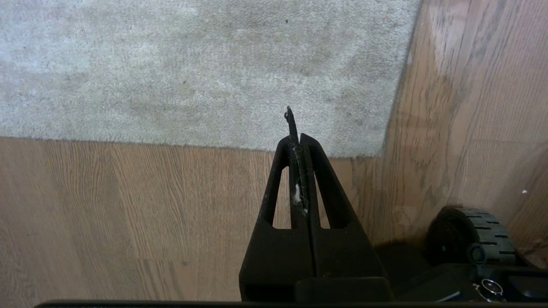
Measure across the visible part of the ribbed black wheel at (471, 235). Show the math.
Real span ≈ 13.5 cm
Opposite edges: (427, 234), (508, 236)
Span in pixels = √((508 − 427)² + (236 − 234)²) = 81 px
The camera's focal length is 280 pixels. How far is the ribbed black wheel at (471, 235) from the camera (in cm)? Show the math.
Distance from the camera = focal length × real span ÷ span in pixels = 280 × 13.5 ÷ 81 = 46.7 cm
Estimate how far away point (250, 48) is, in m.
0.41
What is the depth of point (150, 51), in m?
0.42
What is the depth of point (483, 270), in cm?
36.9
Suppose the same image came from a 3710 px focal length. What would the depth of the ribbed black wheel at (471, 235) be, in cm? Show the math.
Distance from the camera = focal length × real span ÷ span in pixels = 3710 × 13.5 ÷ 81 = 618.3 cm
